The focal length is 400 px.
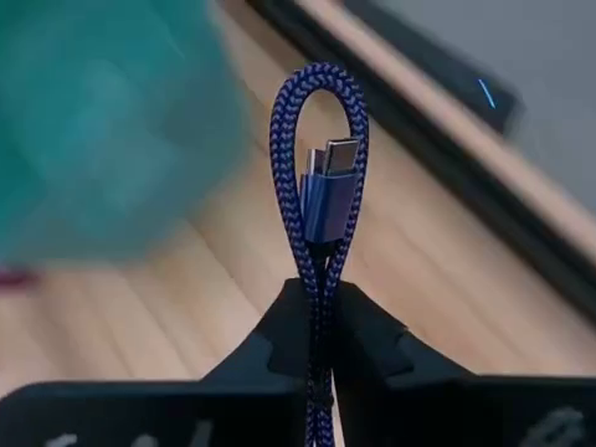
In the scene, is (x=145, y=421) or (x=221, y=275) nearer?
(x=145, y=421)

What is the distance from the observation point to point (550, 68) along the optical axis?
0.249m

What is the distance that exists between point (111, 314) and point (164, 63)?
0.650 ft

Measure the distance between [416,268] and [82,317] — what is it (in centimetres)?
23.6

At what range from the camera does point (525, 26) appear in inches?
10.25

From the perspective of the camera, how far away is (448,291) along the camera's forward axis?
0.230 m

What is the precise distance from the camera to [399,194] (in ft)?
0.827

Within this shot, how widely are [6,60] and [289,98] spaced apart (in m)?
0.366

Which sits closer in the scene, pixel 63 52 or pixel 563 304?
pixel 563 304

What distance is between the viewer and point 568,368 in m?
0.207

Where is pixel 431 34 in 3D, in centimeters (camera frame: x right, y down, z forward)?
(9.0, -12.8, 27.6)

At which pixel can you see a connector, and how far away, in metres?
[324,186], 0.090 metres

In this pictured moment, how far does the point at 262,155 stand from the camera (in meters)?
0.284

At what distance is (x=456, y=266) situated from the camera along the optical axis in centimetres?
23.3

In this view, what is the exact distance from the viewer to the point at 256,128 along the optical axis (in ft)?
0.954

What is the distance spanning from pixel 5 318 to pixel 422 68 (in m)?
0.360

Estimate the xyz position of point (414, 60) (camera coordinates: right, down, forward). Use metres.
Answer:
(0.078, -0.110, 0.274)

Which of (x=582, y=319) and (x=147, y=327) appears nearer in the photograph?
(x=582, y=319)
